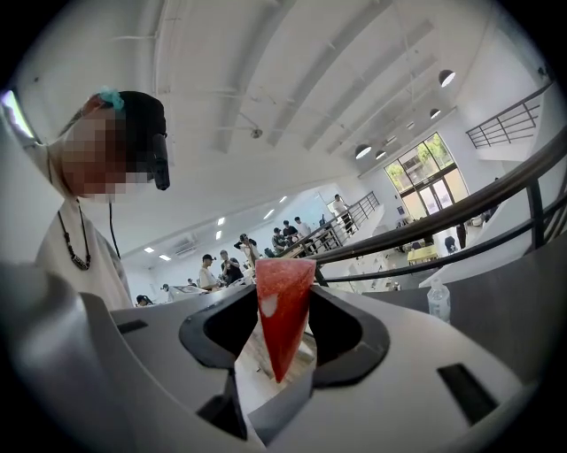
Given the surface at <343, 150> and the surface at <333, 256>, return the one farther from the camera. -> The surface at <343, 150>
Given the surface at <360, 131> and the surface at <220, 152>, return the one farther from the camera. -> The surface at <360, 131>
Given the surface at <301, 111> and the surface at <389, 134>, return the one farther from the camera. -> The surface at <389, 134>
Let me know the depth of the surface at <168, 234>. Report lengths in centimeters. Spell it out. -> One hundred seventy-five centimetres
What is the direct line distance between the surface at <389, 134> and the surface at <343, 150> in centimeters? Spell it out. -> Two hundred sixteen centimetres
